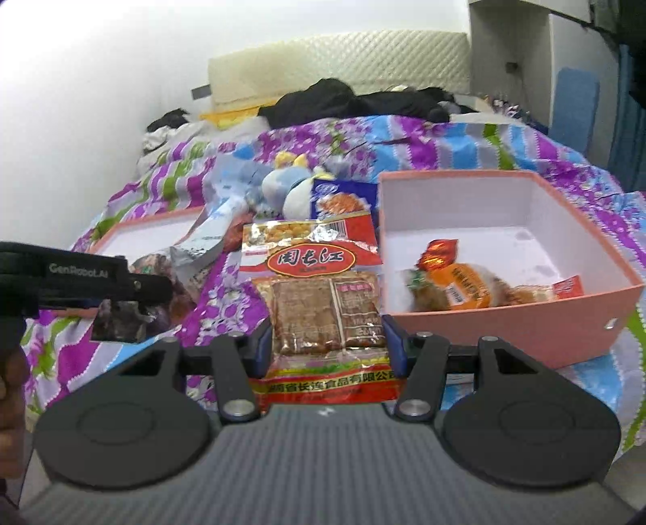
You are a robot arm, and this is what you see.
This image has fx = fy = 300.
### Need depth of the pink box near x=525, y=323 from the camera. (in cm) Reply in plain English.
The distance from the camera to the pink box near x=525, y=323 is 22.3 cm.

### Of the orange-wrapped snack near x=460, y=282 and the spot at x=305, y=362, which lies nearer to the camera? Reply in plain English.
Out of the orange-wrapped snack near x=460, y=282 and the spot at x=305, y=362, closest to the camera is the spot at x=305, y=362.

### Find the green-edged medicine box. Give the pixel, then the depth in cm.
I can't find the green-edged medicine box in this picture.

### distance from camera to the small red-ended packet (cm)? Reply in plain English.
The small red-ended packet is at a depth of 33.7 cm.

